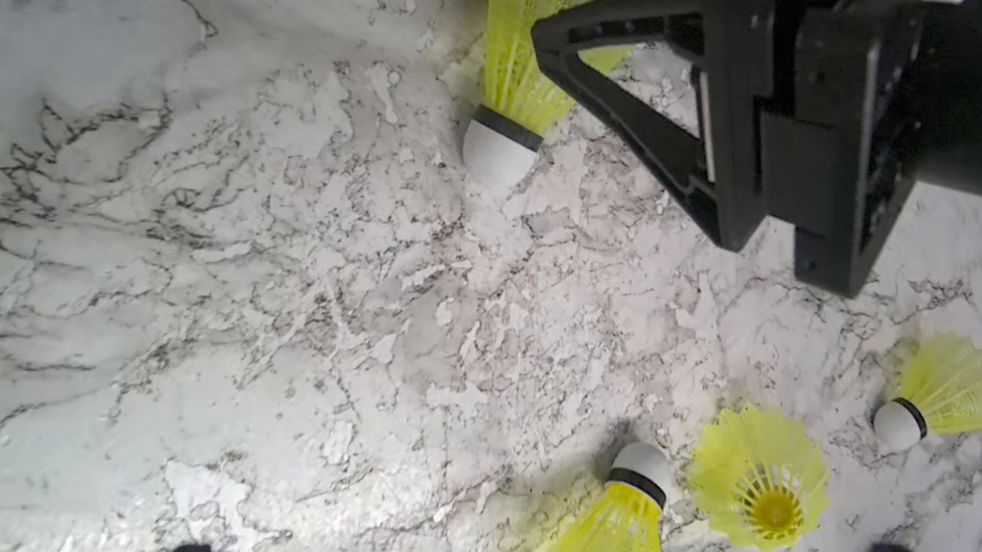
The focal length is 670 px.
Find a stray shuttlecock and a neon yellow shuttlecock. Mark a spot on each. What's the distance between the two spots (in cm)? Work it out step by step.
Stray shuttlecock: pixel (497, 155), depth ≈ 22.8 cm
Neon yellow shuttlecock: pixel (756, 474), depth ≈ 33.3 cm
Offset in the image plane ≈ 18.9 cm
Depth offset = 33.3 − 22.8 = 10.5 cm
Distance = √(offset in the image plane² + depth offset²) = √(18.9² + 10.5²) = 21.6 cm
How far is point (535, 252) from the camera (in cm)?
27.0
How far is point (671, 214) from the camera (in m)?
0.31
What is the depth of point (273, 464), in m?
0.21
